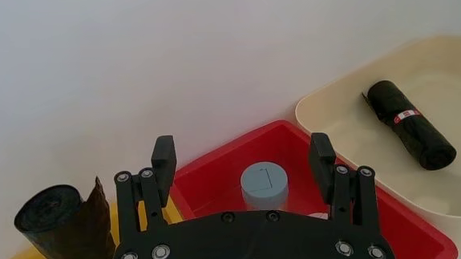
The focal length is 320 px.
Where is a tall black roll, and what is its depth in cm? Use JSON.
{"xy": [423, 141], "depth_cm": 40.9}
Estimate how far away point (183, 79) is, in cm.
35.2
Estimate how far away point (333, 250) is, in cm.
9.9
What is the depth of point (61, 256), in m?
0.24
